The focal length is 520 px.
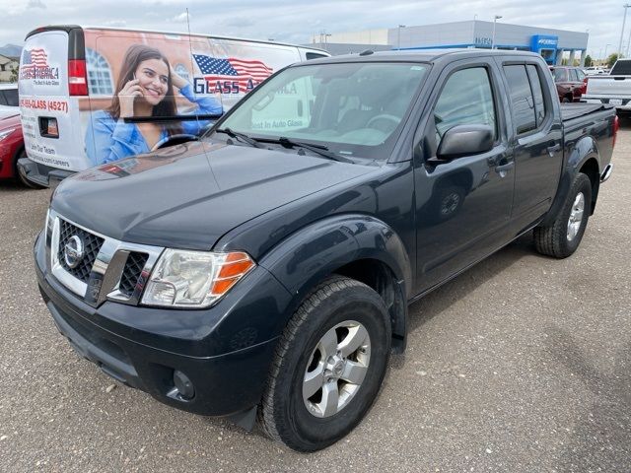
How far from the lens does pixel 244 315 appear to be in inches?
75.5

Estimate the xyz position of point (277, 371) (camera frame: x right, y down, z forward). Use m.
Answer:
(-0.15, 0.55, 2.08)

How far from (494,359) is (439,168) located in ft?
4.15

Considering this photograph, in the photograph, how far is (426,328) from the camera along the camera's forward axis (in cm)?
356

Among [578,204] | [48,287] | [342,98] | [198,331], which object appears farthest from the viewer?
[578,204]

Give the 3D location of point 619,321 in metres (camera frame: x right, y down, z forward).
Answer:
(2.17, 0.61, 3.68)

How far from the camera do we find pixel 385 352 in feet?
8.59

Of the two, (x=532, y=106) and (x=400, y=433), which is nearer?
(x=400, y=433)

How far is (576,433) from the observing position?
254 centimetres

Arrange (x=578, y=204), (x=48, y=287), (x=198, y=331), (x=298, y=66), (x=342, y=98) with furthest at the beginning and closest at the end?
(x=578, y=204)
(x=298, y=66)
(x=342, y=98)
(x=48, y=287)
(x=198, y=331)

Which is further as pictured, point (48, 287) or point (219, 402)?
point (48, 287)

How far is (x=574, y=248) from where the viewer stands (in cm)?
492

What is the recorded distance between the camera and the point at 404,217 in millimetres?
2664

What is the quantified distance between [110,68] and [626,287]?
515 centimetres

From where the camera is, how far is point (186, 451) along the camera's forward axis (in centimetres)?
244

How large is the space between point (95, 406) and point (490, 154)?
2.74m

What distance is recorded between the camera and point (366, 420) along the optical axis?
8.69ft

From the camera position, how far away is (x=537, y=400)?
2.79 meters

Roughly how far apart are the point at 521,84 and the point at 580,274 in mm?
1805

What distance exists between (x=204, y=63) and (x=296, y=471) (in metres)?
5.13

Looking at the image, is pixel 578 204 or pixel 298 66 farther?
pixel 578 204

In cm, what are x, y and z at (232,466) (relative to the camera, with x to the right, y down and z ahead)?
(-38, 104, 234)

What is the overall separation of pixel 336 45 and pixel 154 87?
43112mm
